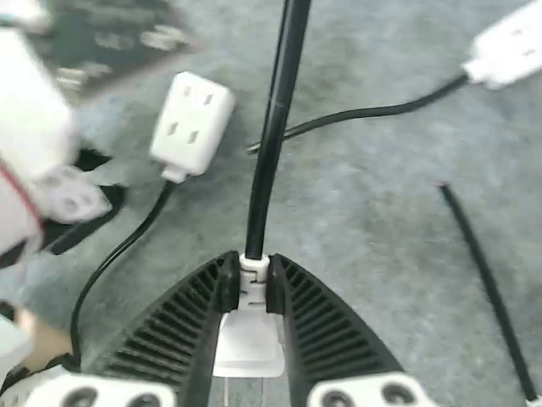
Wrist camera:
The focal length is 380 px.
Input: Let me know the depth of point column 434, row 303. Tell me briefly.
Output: About 0.224 m.
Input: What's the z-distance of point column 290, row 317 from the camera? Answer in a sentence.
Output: It's roughly 0.101 m from the lens.
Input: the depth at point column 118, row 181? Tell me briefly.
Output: Estimated at 0.239 m.
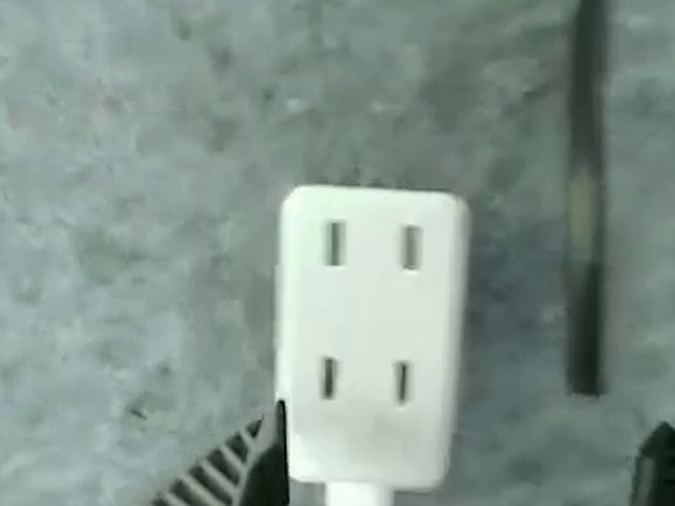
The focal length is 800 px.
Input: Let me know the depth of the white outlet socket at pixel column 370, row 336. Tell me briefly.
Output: About 0.120 m.
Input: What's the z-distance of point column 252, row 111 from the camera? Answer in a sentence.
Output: It's roughly 0.131 m from the lens.
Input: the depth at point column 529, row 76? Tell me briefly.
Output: Estimated at 0.129 m.
